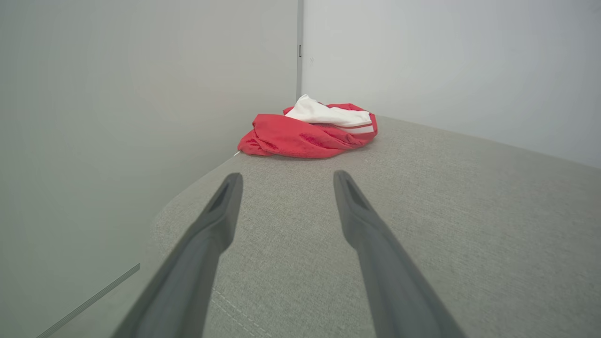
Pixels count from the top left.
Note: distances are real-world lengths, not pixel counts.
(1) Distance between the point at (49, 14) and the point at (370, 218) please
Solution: 48.4 centimeters
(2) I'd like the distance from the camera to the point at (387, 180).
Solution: 30.9 centimeters
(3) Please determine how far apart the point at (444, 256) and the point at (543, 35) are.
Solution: 58.2 centimeters
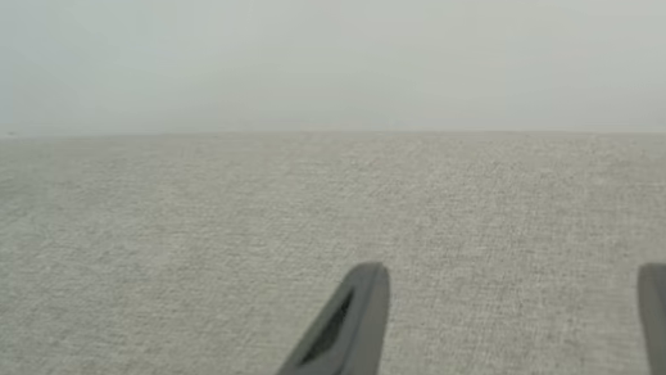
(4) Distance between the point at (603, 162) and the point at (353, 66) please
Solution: 29.7 centimeters
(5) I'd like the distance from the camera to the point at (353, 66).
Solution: 53.8 centimeters
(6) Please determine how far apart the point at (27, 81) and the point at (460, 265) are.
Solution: 60.2 centimeters
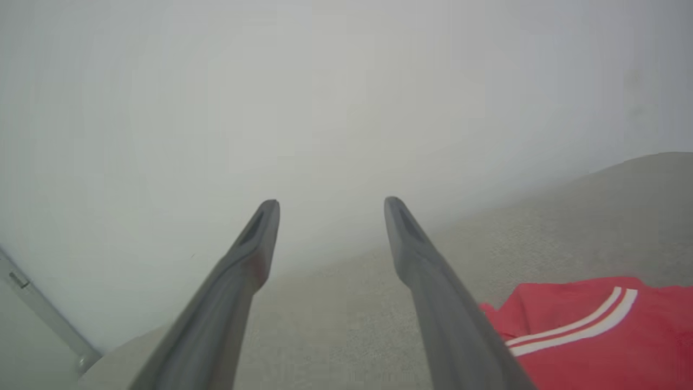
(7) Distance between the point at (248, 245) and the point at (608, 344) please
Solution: 29.0 centimeters
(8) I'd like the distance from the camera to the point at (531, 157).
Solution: 56.8 centimeters
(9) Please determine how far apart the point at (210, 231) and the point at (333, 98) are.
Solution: 35.9 centimeters
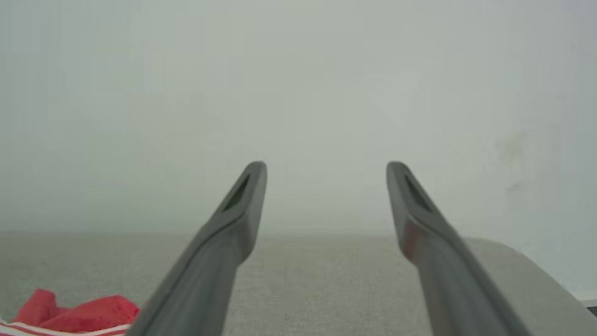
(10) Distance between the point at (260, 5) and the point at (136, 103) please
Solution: 29.9 centimeters
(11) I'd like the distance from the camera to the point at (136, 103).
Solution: 58.9 centimeters
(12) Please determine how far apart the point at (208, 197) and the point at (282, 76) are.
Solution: 28.7 centimeters
